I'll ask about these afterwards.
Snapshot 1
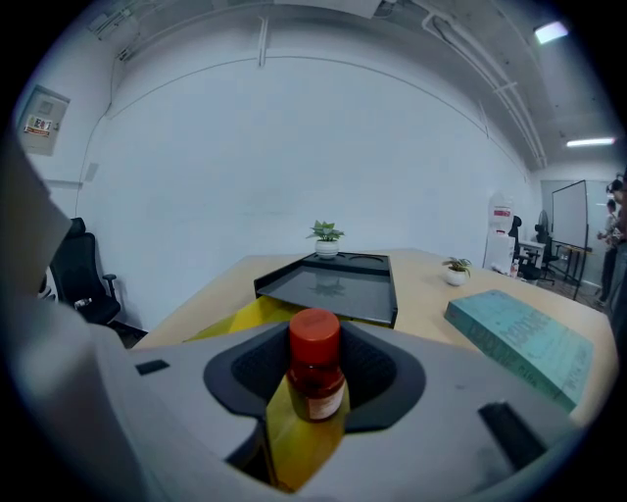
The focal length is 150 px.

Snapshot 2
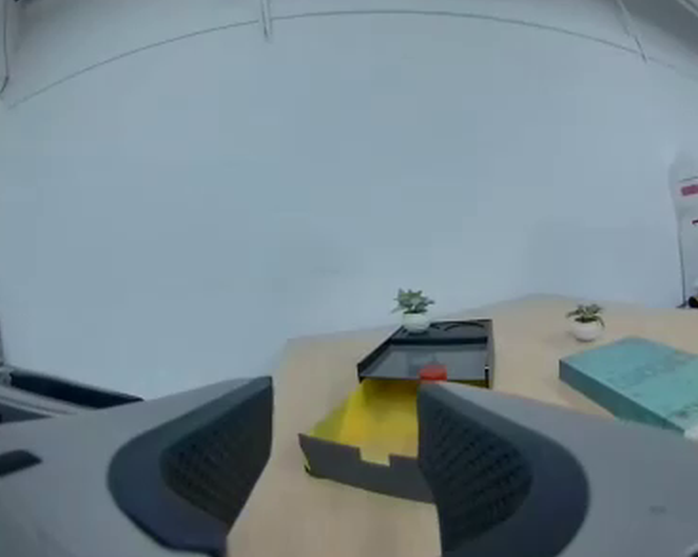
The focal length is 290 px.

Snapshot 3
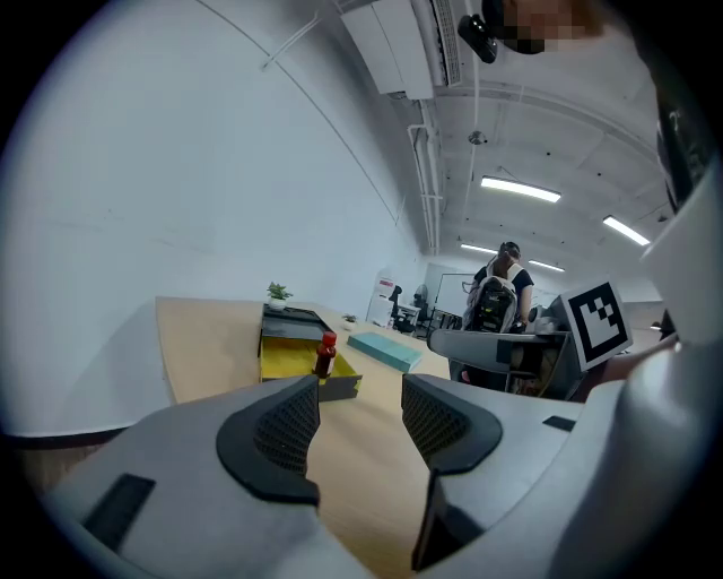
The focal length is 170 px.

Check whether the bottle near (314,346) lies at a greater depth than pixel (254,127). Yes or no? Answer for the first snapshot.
no
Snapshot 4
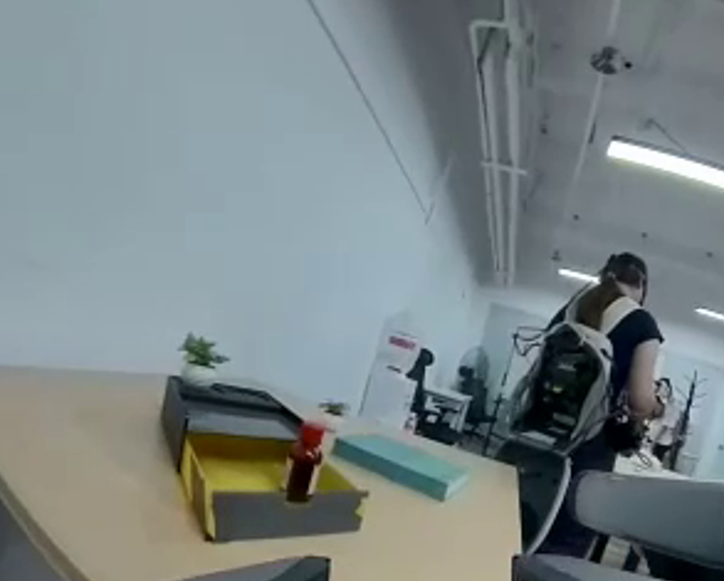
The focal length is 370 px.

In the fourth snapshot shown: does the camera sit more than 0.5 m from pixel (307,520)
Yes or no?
no
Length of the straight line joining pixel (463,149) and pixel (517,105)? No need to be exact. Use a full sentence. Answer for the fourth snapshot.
Measured in 3D, the distance from pixel (463,149) to pixel (517,105) is 1.28 m.
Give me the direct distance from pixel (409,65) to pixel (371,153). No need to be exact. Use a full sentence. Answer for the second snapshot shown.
In the real scene, pixel (409,65) and pixel (371,153) are separated by 0.48 m, point to point.
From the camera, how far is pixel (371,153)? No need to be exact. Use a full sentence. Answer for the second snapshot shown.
The camera's distance to pixel (371,153) comes out to 1.06 m.
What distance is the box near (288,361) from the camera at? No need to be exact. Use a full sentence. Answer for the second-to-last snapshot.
The depth at the box near (288,361) is 0.40 m.
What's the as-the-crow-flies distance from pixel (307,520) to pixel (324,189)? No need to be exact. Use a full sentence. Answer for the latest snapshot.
The distance separating pixel (307,520) and pixel (324,189) is roughly 1.55 m.
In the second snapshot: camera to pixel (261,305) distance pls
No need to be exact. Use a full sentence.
The photo places pixel (261,305) at a depth of 1.05 m.
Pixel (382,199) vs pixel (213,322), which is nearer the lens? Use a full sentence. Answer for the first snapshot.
The nearer to the camera, of pixel (382,199) and pixel (213,322), is pixel (213,322).
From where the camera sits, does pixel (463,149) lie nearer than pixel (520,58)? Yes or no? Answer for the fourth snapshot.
no
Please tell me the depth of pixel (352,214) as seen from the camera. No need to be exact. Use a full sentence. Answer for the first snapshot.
The depth at pixel (352,214) is 0.84 m.
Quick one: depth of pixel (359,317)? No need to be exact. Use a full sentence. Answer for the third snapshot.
Pixel (359,317) has a depth from the camera of 2.36 m.
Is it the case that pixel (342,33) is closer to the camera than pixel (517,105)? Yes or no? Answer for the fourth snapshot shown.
yes
